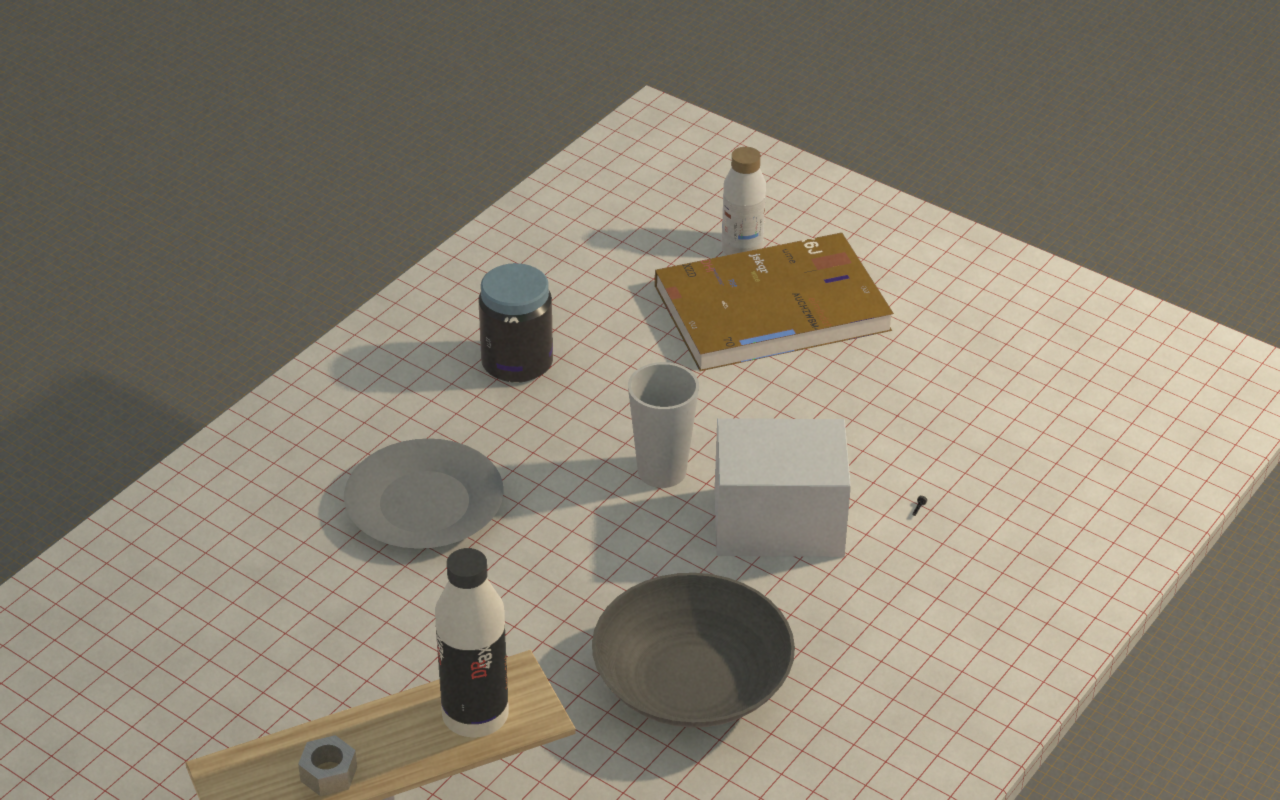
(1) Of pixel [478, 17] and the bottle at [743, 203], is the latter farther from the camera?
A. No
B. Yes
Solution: A
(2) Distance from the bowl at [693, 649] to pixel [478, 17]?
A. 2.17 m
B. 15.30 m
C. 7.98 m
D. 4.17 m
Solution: A
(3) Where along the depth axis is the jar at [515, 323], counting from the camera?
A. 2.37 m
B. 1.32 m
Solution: A
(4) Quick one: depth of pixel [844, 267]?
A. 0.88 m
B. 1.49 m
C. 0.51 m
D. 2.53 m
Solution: D
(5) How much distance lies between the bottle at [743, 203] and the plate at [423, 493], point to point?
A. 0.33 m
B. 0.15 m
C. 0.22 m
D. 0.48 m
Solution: D
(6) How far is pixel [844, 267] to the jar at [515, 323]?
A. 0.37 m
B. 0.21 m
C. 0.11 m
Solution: A
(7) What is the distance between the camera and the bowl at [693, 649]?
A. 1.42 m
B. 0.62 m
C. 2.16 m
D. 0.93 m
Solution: C
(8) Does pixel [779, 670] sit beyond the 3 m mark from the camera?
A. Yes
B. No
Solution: B
